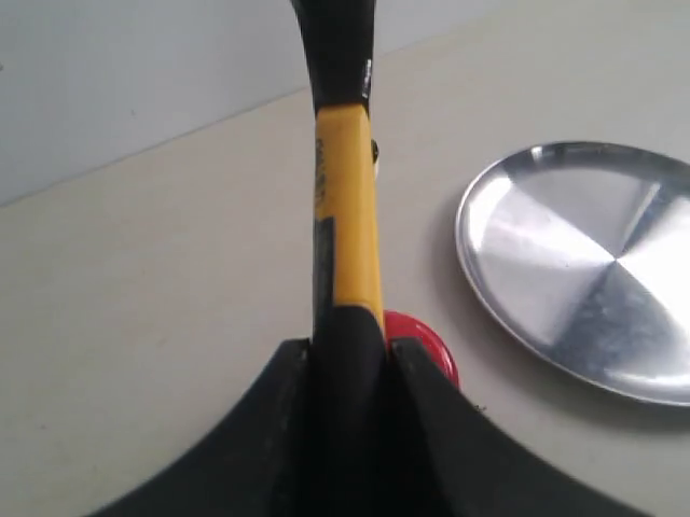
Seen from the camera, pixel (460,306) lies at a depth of 40 cm.
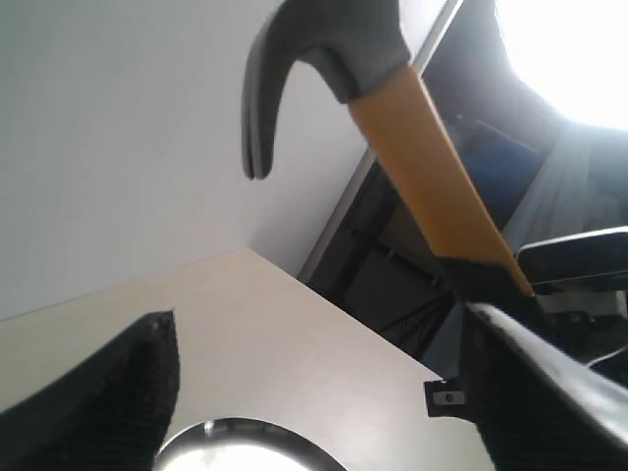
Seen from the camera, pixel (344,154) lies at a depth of 130 cm.
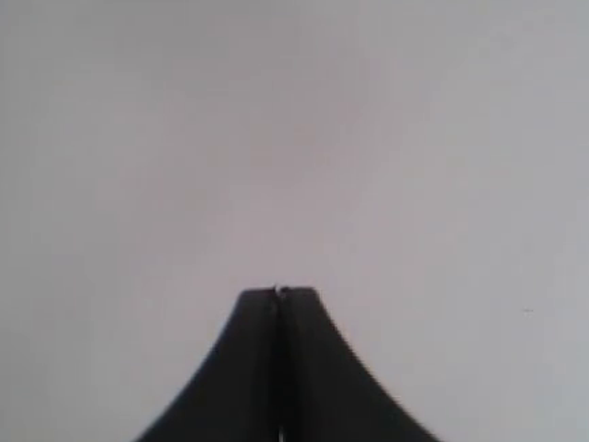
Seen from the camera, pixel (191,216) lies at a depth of 64 cm.
